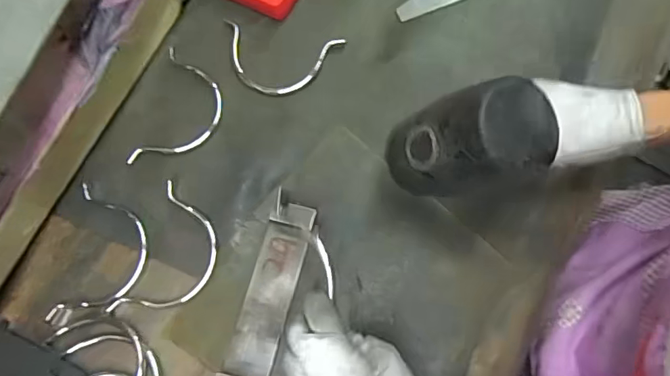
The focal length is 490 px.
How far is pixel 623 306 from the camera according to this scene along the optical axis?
390 millimetres

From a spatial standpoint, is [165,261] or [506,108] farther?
[165,261]

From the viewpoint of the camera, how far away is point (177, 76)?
0.493 meters

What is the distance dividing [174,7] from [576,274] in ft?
1.550

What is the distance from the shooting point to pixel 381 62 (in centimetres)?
49.6

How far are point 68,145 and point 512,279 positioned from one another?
0.443m

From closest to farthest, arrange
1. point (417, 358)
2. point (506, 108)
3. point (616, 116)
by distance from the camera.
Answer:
point (506, 108) < point (616, 116) < point (417, 358)

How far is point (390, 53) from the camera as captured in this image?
50.1 centimetres

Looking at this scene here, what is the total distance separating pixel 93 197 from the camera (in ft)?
1.526

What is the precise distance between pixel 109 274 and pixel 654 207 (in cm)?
50.4

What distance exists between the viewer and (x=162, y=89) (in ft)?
1.599

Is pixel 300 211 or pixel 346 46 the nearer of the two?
pixel 300 211

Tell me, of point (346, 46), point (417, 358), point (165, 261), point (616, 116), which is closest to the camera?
point (616, 116)

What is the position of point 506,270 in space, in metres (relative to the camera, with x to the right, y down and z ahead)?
(0.147, 0.071, 0.423)

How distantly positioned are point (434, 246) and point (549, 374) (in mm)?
143

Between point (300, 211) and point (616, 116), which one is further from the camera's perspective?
point (300, 211)

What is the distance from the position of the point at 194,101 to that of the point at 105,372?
258mm

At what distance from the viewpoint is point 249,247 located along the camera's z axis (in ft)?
1.461

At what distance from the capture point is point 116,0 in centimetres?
38.8

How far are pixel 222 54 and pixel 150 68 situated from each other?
2.90 inches

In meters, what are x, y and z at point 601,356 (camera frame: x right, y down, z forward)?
(0.206, 0.130, 0.382)

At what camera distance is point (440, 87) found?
1.593 ft

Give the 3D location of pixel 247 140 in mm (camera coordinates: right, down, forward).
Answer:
(-84, -46, 475)
